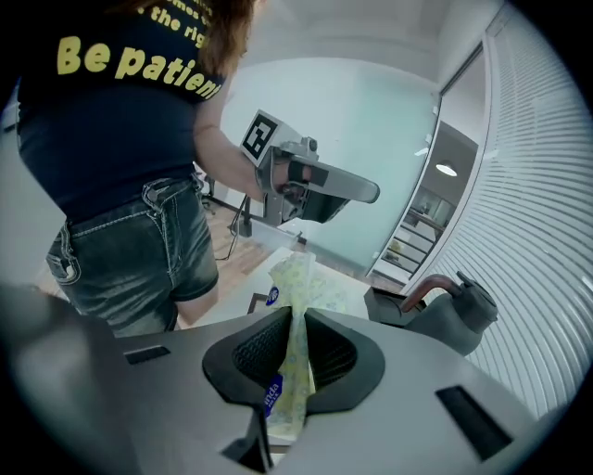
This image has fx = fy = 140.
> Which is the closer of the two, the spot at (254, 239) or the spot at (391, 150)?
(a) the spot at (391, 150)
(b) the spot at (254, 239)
a
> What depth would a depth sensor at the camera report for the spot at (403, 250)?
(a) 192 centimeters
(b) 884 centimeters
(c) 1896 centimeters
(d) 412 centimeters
a
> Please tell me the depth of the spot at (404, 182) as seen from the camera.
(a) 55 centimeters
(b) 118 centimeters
b
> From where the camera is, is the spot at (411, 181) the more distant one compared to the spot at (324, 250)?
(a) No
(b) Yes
a
